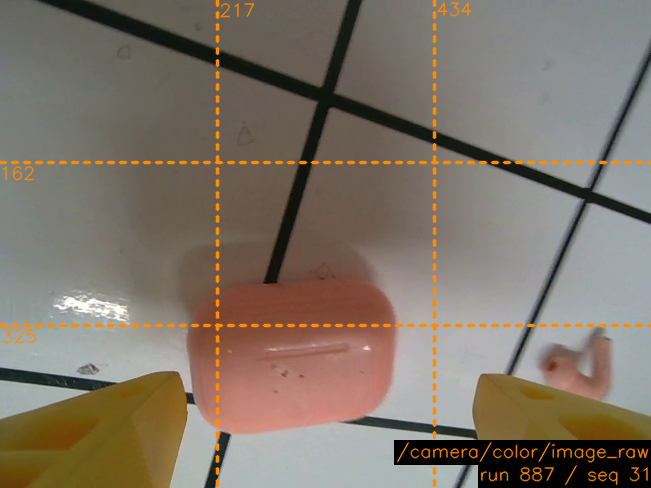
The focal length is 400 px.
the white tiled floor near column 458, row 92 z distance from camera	12.0 cm
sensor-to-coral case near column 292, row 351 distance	10.8 cm
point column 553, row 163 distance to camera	13.4 cm
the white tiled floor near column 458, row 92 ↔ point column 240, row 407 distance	11.1 cm
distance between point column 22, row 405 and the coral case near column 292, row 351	8.2 cm
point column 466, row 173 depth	12.8 cm
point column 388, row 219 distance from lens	12.6 cm
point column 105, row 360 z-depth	11.9 cm
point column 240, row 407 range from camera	11.0 cm
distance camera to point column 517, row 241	13.9 cm
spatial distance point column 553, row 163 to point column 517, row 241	2.9 cm
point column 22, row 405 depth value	11.7 cm
